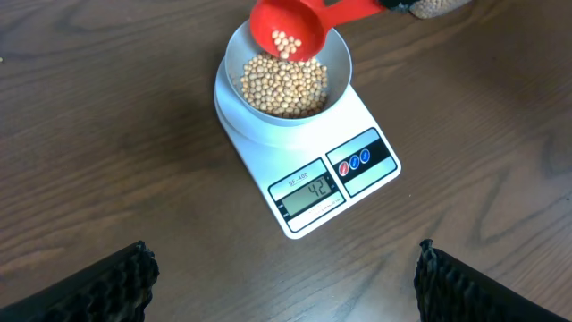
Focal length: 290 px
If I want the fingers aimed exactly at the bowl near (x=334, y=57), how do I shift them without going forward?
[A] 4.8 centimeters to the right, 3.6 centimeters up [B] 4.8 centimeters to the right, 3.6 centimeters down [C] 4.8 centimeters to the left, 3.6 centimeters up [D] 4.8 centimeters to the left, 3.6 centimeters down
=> [A]
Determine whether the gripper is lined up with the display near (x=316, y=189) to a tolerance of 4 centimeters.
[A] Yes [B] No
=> [B]
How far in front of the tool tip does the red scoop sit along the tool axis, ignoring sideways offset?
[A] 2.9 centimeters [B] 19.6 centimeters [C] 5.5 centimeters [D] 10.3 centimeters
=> [B]
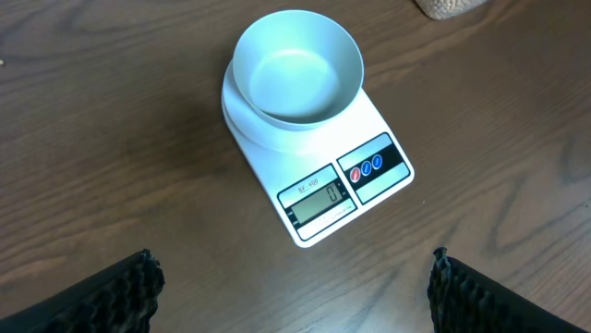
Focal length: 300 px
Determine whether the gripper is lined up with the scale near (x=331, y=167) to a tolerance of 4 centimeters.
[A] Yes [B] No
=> [B]
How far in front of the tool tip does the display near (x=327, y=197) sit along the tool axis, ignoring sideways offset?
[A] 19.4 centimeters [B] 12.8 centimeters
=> [A]
